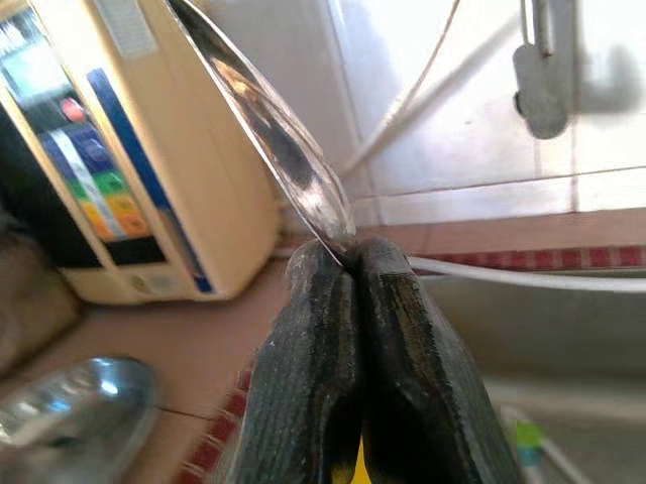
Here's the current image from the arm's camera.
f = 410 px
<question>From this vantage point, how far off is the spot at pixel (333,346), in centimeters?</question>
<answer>Around 6.1 centimeters.</answer>
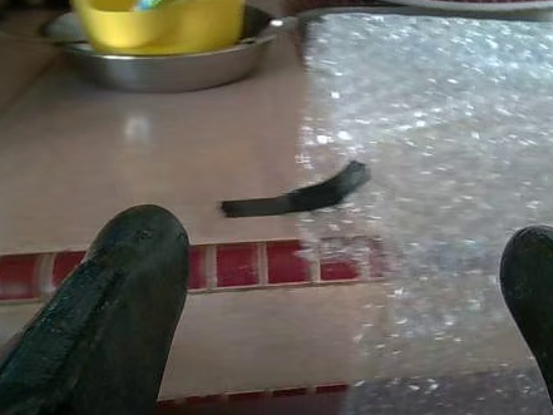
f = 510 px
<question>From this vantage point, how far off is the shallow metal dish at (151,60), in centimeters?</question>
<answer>Around 32.3 centimeters.</answer>
